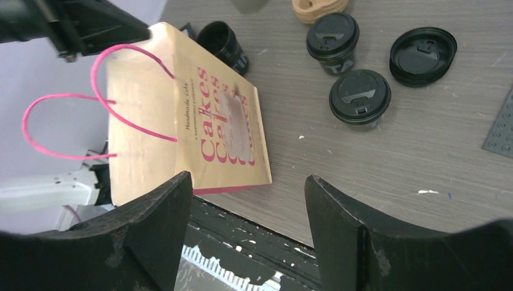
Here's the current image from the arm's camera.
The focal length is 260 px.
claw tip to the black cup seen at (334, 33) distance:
15.3 inches
